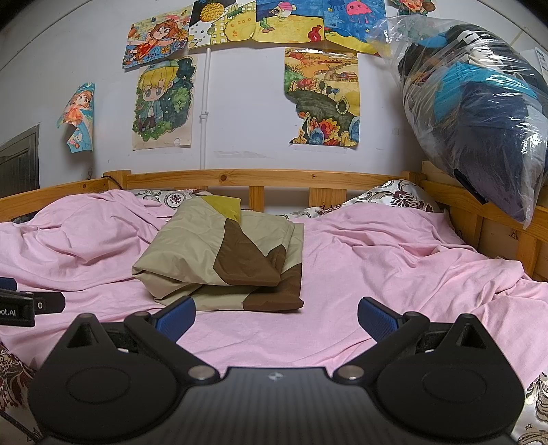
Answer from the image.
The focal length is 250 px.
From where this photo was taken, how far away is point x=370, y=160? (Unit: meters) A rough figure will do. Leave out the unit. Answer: 0.82
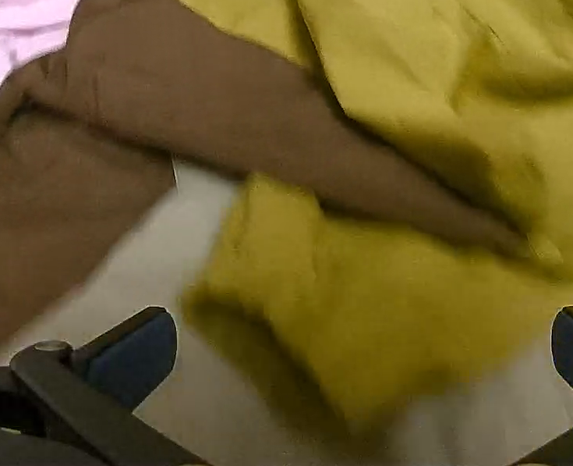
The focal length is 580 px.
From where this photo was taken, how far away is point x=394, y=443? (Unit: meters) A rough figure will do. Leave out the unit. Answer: 0.19
